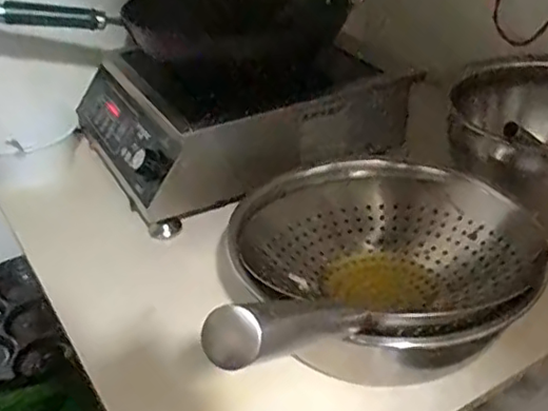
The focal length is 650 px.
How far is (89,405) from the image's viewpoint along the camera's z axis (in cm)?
108.4

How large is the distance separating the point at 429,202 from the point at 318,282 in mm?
170

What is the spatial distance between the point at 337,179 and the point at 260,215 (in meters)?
0.110

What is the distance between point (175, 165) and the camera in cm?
80.5

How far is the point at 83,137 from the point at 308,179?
0.429 meters

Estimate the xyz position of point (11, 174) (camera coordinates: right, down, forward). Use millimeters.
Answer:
(-396, -47, 986)

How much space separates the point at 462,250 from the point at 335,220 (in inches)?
5.78

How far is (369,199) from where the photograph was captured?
0.787m

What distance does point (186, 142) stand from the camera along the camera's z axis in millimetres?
792

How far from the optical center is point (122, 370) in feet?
2.305

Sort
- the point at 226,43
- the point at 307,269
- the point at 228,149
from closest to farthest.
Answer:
1. the point at 307,269
2. the point at 228,149
3. the point at 226,43

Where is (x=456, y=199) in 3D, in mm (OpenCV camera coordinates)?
(211, -7, 752)

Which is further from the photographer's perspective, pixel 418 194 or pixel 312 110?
pixel 312 110

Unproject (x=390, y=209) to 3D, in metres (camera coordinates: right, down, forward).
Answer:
(0.140, 0.004, 0.785)

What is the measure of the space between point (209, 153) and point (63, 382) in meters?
0.494

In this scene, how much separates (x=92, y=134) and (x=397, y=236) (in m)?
0.521

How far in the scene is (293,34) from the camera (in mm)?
989

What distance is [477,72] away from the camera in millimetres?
898

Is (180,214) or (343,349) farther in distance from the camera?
(180,214)

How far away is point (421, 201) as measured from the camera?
774 millimetres

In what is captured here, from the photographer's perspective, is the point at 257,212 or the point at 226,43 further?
the point at 226,43

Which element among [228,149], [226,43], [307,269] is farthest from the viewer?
[226,43]

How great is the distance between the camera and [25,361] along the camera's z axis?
1040 millimetres
